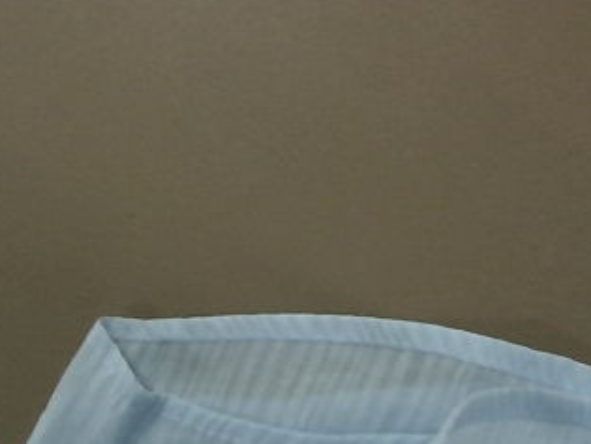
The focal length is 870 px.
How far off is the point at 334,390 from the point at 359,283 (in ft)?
0.100

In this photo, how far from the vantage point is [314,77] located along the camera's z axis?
0.828 ft

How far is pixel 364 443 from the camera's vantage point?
23.9 centimetres

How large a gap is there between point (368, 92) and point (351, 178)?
0.083 ft

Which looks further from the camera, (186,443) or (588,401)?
(186,443)

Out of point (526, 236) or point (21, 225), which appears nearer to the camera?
point (526, 236)

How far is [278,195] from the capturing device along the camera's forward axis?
25.1cm

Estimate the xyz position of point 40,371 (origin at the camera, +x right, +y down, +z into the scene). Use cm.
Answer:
(-7.7, 4.5, 25.8)

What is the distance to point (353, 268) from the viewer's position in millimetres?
245

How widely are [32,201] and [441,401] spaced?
0.443 ft

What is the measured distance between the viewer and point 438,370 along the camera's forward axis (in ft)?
0.781

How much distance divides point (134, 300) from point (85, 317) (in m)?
0.016

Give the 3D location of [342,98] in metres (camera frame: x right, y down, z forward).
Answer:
(0.013, -0.036, 0.250)

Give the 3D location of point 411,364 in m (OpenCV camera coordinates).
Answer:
(0.032, 0.039, 0.240)

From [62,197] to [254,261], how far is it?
6.3cm

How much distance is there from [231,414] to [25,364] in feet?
0.216

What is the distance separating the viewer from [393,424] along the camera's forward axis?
239 mm

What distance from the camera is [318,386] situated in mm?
243

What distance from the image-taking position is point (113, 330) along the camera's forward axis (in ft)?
0.832

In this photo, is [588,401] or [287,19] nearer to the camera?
[588,401]

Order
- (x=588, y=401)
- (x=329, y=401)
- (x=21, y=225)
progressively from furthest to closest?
(x=21, y=225) > (x=329, y=401) > (x=588, y=401)

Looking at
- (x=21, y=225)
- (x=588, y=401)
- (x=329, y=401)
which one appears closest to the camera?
(x=588, y=401)

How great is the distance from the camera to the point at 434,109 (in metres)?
0.246
